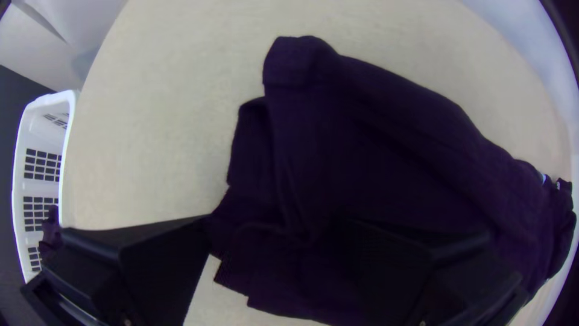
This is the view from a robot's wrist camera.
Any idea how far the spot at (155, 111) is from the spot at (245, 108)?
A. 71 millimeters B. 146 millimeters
A

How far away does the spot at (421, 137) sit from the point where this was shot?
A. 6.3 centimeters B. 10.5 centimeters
B

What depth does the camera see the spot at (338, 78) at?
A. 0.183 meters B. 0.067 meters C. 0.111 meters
C

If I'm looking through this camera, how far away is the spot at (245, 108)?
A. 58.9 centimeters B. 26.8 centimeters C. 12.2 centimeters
C

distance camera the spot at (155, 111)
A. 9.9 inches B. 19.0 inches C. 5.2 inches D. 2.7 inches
C

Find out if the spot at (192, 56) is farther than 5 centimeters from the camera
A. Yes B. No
A

